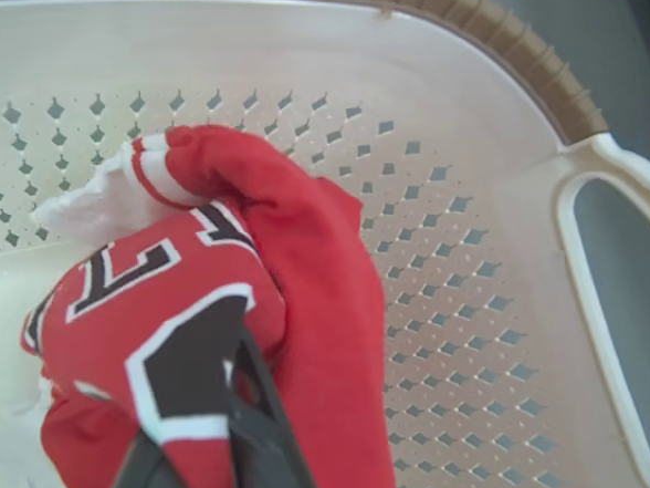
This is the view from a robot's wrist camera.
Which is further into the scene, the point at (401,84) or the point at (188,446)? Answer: point at (401,84)
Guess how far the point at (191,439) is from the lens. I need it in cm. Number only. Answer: 6.9
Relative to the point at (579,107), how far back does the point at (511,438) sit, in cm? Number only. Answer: 2.5
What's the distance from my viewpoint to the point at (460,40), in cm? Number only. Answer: 17.2
